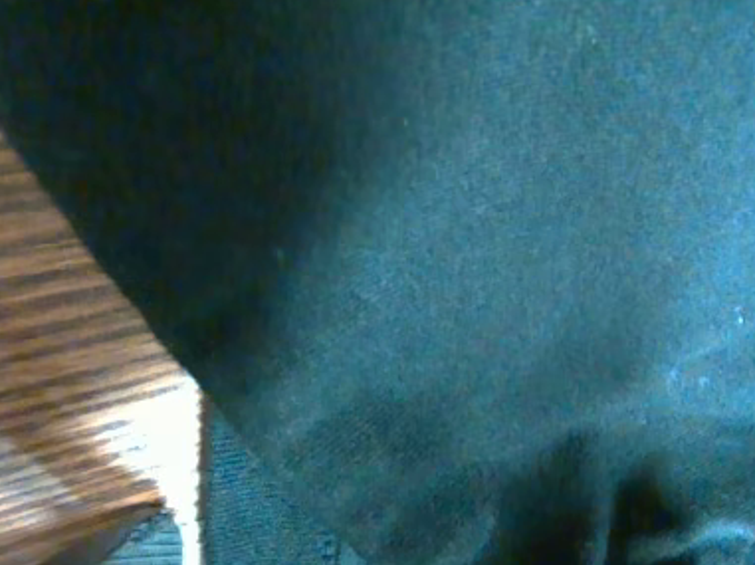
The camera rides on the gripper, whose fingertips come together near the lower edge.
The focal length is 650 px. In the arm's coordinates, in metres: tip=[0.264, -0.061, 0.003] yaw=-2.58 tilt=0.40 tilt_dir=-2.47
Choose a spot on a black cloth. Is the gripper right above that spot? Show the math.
Black cloth: pixel (597, 244)
Going straight down, the gripper lands at: (431, 486)
Offset right in the picture ≈ 0.026 m
Offset up in the picture ≈ 0.040 m
Picture right, in the arm's axes = (cos(yaw), sin(yaw)) = (cos(-2.58), sin(-2.58)) = (-0.846, -0.533)
Picture up, in the arm's axes = (-sin(yaw), cos(yaw)) = (0.533, -0.846)
Move = offset right × picture right + offset up × picture up = 0.026 × (-0.846, -0.533) + 0.040 × (0.533, -0.846) = (-0.001, -0.048) m
New position = tip + move = (0.264, -0.061) + (-0.001, -0.048) = (0.263, -0.109) m
Distance to move = √((-0.001)² + (-0.048)²) = 0.048 m
Lined up (within 0.02 m)? 0.048 ≥ 0.02, so no
